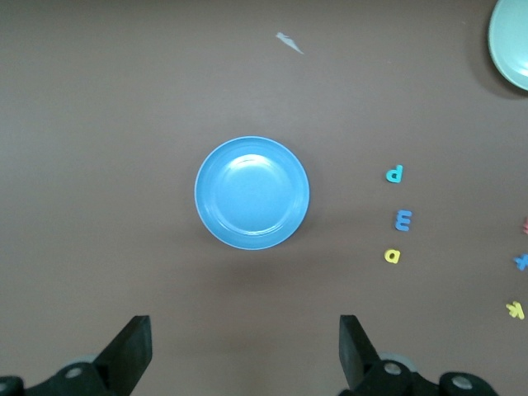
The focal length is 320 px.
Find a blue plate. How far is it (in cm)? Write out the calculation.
Pixel: (252, 189)
Endpoints: (195, 193), (308, 193)
Size in pixels = 308 − 195 = 113 px
Physical size ≈ 19.7 cm
Depth = focal length × physical size / size in pixels = 320 × 19.7 / 113 = 55.8 cm
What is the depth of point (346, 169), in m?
0.568
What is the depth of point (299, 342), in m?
0.612
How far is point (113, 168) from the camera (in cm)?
57.3
